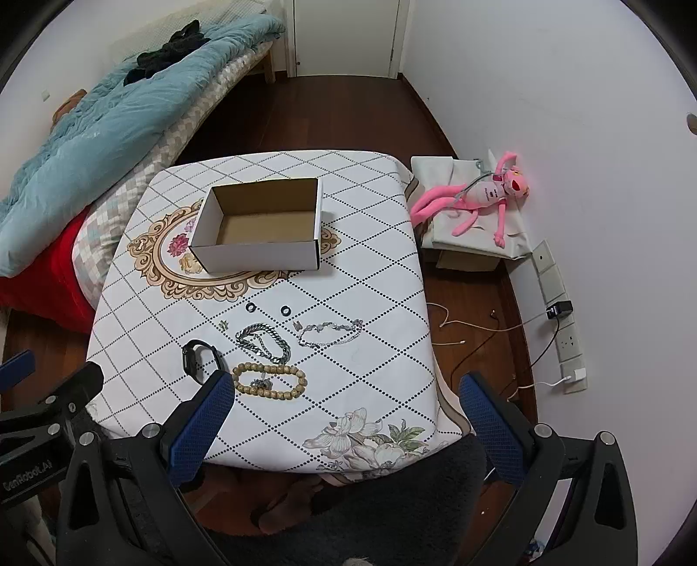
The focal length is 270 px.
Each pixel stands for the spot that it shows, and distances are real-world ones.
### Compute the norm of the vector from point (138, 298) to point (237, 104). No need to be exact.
179 centimetres

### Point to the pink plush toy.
(484, 196)

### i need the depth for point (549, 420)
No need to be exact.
56 centimetres

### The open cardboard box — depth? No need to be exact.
41 centimetres

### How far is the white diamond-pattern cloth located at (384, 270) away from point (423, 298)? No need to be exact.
7 centimetres

